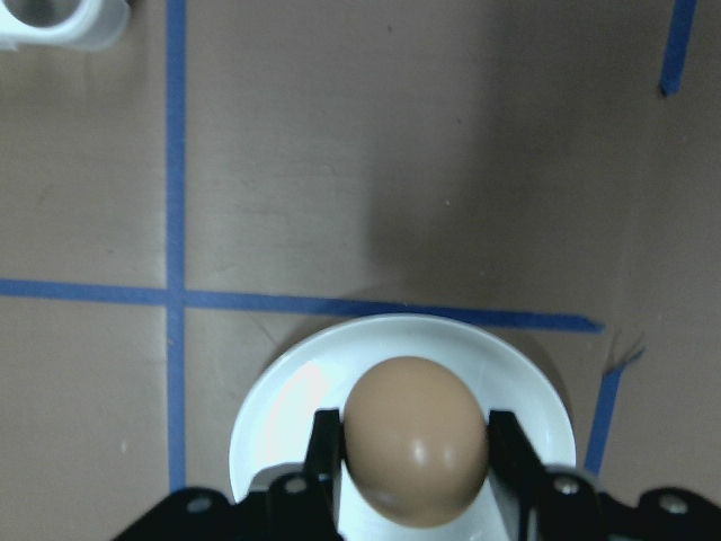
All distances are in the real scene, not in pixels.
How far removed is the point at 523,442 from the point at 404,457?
0.097 feet

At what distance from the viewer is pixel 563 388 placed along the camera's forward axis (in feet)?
0.92

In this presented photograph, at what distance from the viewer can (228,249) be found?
271 millimetres

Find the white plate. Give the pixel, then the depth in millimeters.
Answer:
(282, 406), 279 millimeters

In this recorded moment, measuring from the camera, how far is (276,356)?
0.28 meters

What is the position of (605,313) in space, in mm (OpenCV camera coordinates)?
(125, 22, 272)

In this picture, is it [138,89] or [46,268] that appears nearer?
[138,89]

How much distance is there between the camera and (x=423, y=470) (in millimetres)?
132

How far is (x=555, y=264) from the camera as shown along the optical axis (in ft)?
0.88

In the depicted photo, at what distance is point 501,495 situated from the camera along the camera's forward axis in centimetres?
13.0

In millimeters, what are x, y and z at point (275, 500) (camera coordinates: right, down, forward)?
(-18, 46, 104)

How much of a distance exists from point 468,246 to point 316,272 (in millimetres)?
80

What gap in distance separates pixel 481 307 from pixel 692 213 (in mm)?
113

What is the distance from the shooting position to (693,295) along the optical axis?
0.27 m

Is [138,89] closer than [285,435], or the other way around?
[138,89]

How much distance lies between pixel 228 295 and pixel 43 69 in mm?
142

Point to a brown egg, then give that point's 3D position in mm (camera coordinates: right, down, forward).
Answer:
[416, 438], at (13, 43, 135)

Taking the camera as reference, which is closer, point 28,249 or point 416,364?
point 416,364

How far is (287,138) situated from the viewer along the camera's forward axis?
25.8 centimetres
